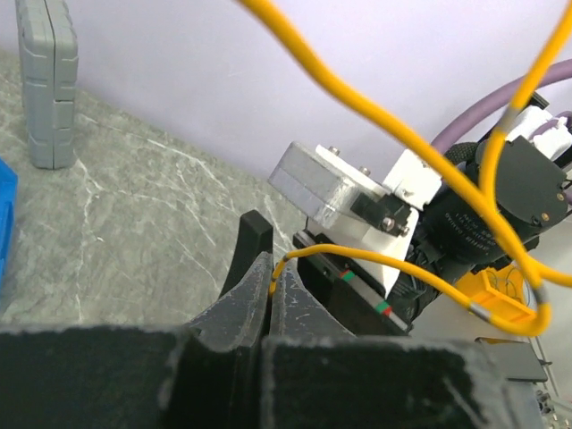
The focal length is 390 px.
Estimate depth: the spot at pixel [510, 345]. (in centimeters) 73.6
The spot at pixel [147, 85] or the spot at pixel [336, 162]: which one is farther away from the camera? spot at pixel [147, 85]
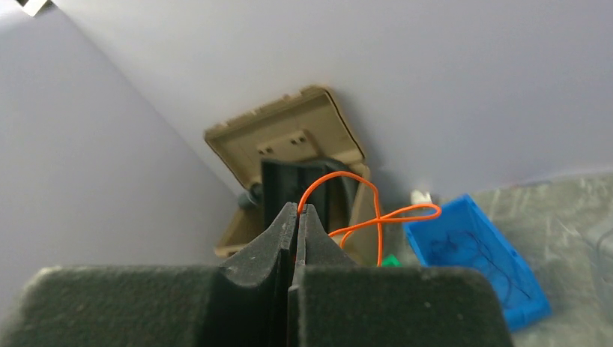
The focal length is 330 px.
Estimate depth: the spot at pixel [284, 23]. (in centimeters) 68.3
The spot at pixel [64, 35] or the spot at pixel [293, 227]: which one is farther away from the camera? spot at pixel [64, 35]
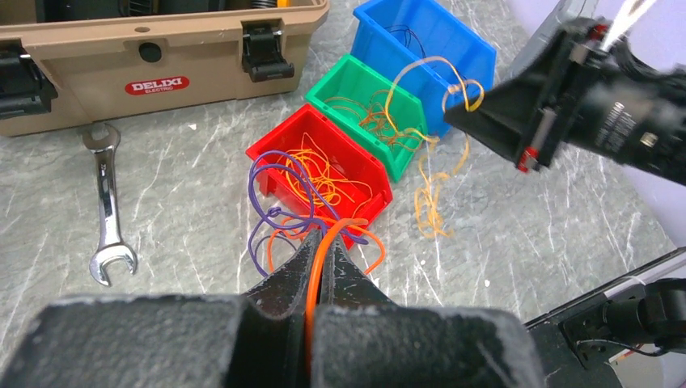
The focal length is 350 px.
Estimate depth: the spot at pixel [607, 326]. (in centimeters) 52.6
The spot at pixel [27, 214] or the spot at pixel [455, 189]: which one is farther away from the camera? spot at pixel [455, 189]
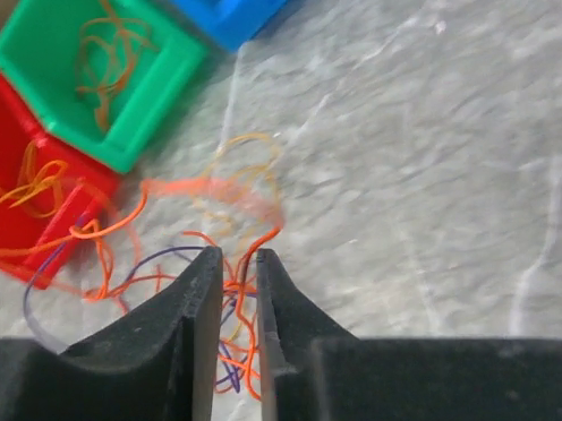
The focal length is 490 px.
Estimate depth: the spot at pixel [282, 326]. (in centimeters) 8.6
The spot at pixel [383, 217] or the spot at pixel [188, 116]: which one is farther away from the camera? spot at pixel [188, 116]
